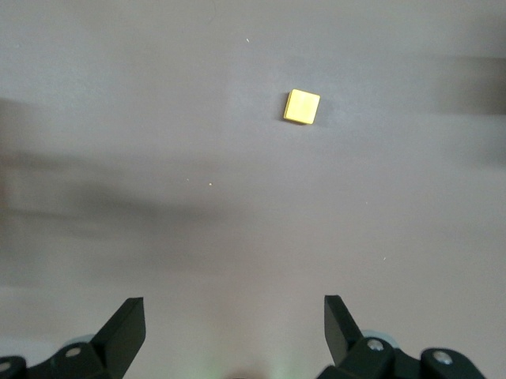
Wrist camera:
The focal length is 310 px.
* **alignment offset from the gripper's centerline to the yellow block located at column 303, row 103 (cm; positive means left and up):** [-9.7, 16.8]
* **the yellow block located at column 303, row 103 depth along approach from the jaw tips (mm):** 384
